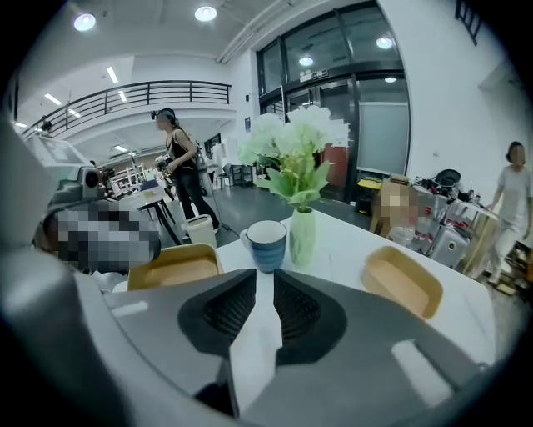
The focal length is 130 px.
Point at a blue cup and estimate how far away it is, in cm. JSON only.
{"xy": [266, 243], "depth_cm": 20.4}
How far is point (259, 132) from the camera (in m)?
0.148
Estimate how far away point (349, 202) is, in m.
2.306
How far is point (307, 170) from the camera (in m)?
0.178
